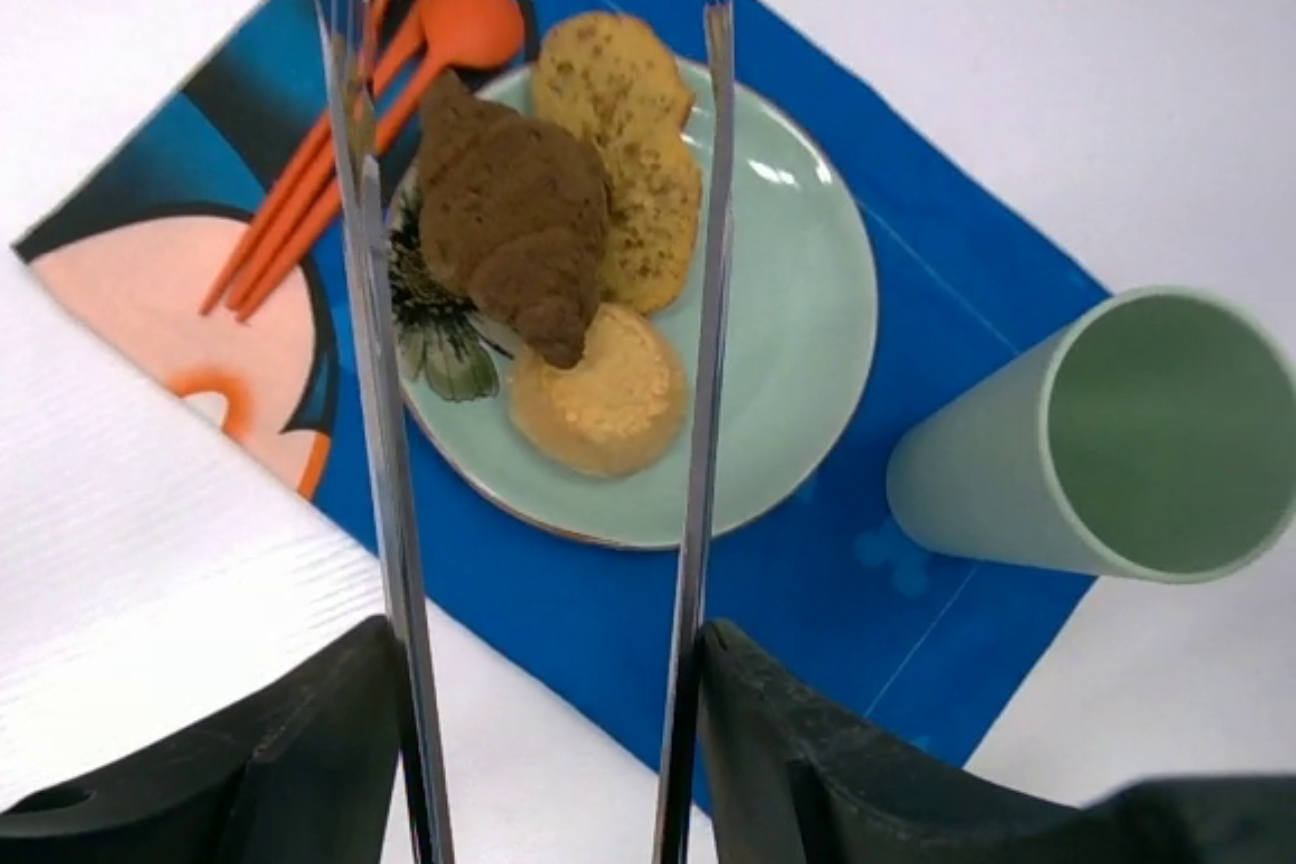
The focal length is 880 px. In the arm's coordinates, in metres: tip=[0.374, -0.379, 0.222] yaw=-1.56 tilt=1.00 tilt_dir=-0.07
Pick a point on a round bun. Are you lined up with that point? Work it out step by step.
Round bun: at (607, 415)
Going straight down, the gripper lands at: (507, 630)
Offset right in the picture ~ 0.034 m
Offset up in the picture ~ 0.077 m
Picture right, in the arm's axes = (cos(yaw), sin(yaw)) = (cos(-1.56), sin(-1.56)) = (0.011, -1.000)
Picture up, in the arm's axes = (-sin(yaw), cos(yaw)) = (1.000, 0.011)
Move = offset right * picture right + offset up * picture up = 0.034 * (0.011, -1.000) + 0.077 * (1.000, 0.011) = (0.077, -0.033) m
New position = tip + move = (0.374, -0.379) + (0.077, -0.033) = (0.451, -0.412) m
Length of the move = sqrt(0.077**2 + (-0.033)**2) = 0.084 m
Lined up (within 0.02 m)? 0.084 >= 0.02, so no
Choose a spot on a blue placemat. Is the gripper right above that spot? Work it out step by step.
Blue placemat: at (916, 639)
Going straight down, the gripper lands at: (507, 630)
Offset right in the picture ~ 0.172 m
Offset up in the picture ~ -0.005 m
Picture right, in the arm's axes = (cos(yaw), sin(yaw)) = (cos(-1.56), sin(-1.56)) = (0.011, -1.000)
Picture up, in the arm's axes = (-sin(yaw), cos(yaw)) = (1.000, 0.011)
Move = offset right * picture right + offset up * picture up = 0.172 * (0.011, -1.000) + (-0.005) * (1.000, 0.011) = (-0.003, -0.172) m
New position = tip + move = (0.374, -0.379) + (-0.003, -0.172) = (0.371, -0.551) m
Length of the move = sqrt((-0.003)**2 + (-0.172)**2) = 0.172 m
Lined up (within 0.02 m)? 0.172 >= 0.02, so no
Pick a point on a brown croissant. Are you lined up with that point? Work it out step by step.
Brown croissant: at (513, 186)
Going straight down, the gripper lands at: (507, 630)
Offset right in the picture ~ -0.001 m
Offset up in the picture ~ 0.145 m
Picture right, in the arm's axes = (cos(yaw), sin(yaw)) = (cos(-1.56), sin(-1.56)) = (0.011, -1.000)
Picture up, in the arm's axes = (-sin(yaw), cos(yaw)) = (1.000, 0.011)
Move = offset right * picture right + offset up * picture up = -0.001 * (0.011, -1.000) + 0.145 * (1.000, 0.011) = (0.145, 0.003) m
New position = tip + move = (0.374, -0.379) + (0.145, 0.003) = (0.519, -0.376) m
Length of the move = sqrt(0.145**2 + 0.003**2) = 0.145 m
Lined up (within 0.02 m)? 0.145 >= 0.02, so no
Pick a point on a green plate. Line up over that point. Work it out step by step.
Green plate: at (800, 285)
Going straight down, the gripper lands at: (507, 630)
Offset right in the picture ~ 0.119 m
Offset up in the picture ~ 0.141 m
Picture right, in the arm's axes = (cos(yaw), sin(yaw)) = (cos(-1.56), sin(-1.56)) = (0.011, -1.000)
Picture up, in the arm's axes = (-sin(yaw), cos(yaw)) = (1.000, 0.011)
Move = offset right * picture right + offset up * picture up = 0.119 * (0.011, -1.000) + 0.141 * (1.000, 0.011) = (0.142, -0.117) m
New position = tip + move = (0.374, -0.379) + (0.142, -0.117) = (0.516, -0.496) m
Length of the move = sqrt(0.142**2 + (-0.117)**2) = 0.184 m
Lined up before the move (within 0.02 m)? 0.184 >= 0.02, so no
